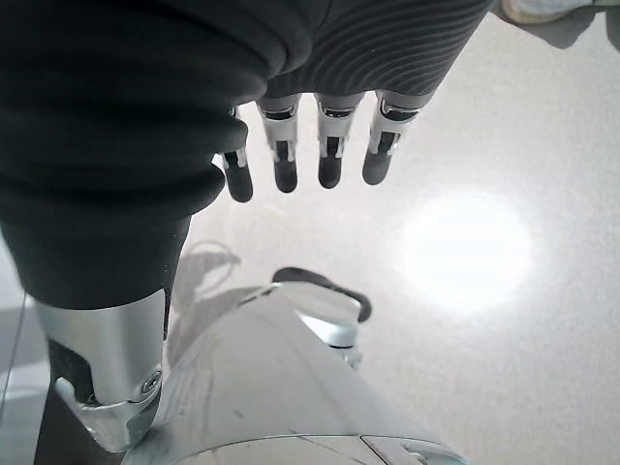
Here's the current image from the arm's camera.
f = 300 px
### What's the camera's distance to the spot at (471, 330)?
~51.6 cm

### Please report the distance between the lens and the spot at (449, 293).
~52.2 cm

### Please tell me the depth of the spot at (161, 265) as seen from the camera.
~6.4 cm

